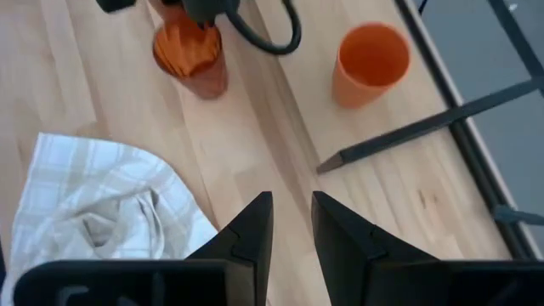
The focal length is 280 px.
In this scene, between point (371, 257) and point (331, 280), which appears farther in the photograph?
point (331, 280)

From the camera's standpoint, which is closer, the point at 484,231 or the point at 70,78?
the point at 484,231

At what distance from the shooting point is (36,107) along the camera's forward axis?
1.526ft

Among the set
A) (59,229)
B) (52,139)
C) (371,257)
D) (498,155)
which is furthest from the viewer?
(498,155)

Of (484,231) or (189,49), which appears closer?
(189,49)

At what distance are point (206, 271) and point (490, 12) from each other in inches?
72.82

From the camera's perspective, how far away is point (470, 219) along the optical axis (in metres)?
0.408

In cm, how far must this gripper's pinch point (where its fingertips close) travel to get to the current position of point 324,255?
2.3

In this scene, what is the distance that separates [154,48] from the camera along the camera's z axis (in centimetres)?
34.7

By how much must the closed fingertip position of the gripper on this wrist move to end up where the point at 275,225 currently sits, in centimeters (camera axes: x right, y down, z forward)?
(-0.2, 8.7, 30.9)

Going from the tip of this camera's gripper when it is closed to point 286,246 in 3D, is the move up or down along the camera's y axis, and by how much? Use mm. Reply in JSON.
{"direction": "down", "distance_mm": 117}

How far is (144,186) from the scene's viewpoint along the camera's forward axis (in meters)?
0.415

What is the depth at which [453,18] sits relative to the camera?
1.347 metres

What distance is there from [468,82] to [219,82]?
1.362m

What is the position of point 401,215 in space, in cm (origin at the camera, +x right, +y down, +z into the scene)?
(19.7, 9.0, 41.3)

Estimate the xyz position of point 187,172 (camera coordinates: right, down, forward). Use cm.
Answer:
(-13.0, 2.6, 43.7)

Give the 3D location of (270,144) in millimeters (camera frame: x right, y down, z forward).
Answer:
(1, -18, 438)

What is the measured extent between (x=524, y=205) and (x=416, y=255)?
1.568m

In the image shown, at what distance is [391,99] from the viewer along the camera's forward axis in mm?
399

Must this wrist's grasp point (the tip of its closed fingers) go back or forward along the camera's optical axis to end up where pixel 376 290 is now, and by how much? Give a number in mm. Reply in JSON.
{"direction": "back", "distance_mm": 48}

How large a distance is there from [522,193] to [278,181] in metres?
1.340

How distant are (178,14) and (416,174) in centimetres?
40.1

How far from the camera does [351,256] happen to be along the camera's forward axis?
0.073 m

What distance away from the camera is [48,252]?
1.297 ft

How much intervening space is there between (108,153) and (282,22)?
0.343m

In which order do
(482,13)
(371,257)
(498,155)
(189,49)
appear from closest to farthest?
(371,257)
(189,49)
(498,155)
(482,13)

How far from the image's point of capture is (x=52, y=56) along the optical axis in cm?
48.0
